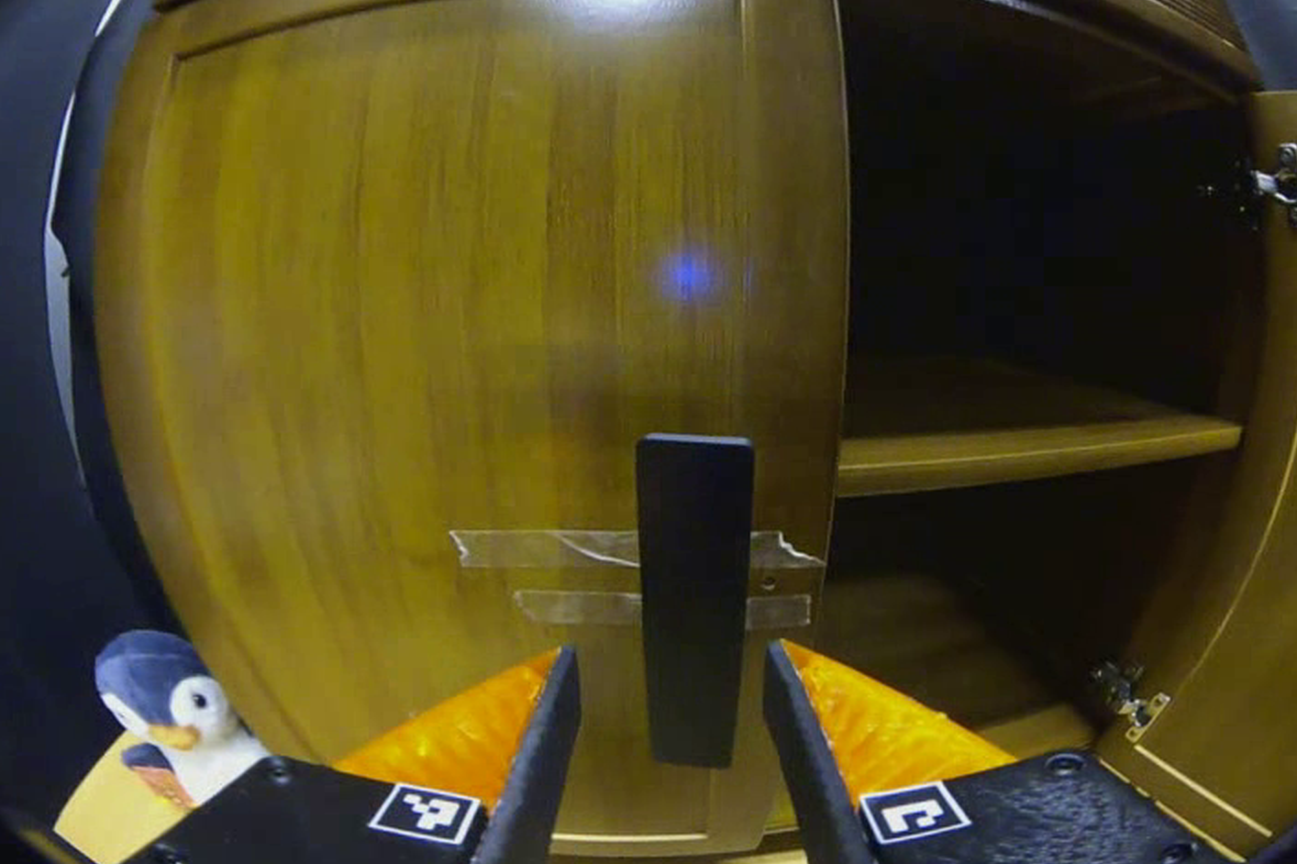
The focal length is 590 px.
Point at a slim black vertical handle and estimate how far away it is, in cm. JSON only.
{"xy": [696, 474], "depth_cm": 14.5}
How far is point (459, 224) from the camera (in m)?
0.151
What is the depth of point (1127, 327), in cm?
30.6
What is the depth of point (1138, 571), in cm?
29.3
